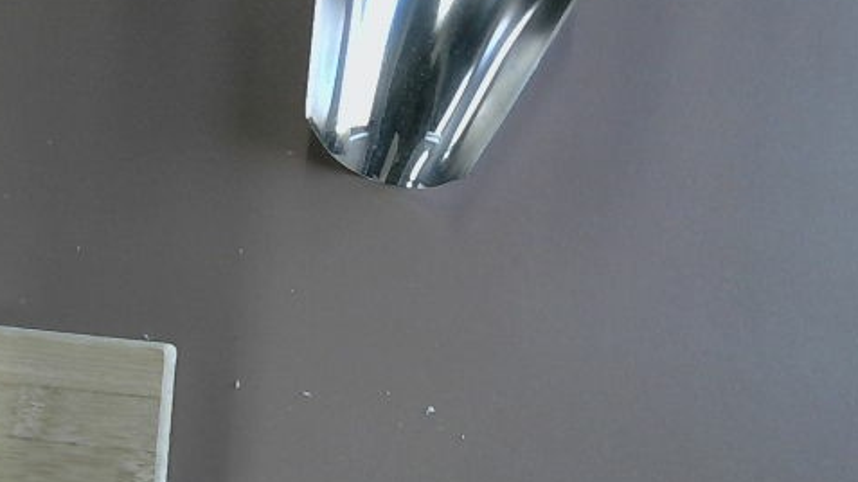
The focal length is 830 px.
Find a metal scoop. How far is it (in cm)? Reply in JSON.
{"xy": [448, 20], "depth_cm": 31.1}
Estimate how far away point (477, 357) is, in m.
0.344
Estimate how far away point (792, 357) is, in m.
0.340
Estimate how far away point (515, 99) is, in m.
0.314
